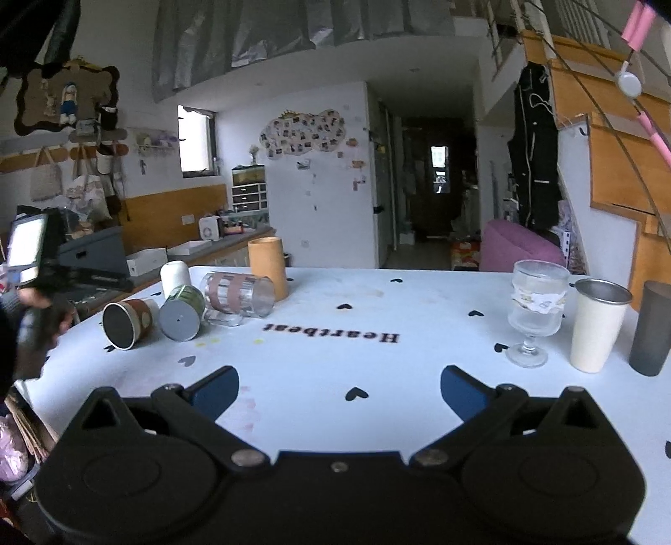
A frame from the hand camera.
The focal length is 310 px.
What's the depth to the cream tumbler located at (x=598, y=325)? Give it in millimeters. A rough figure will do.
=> 264 millimeters
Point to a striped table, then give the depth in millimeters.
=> I don't see any striped table in this image.
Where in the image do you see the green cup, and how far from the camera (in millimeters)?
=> (x=183, y=315), 440 millimeters
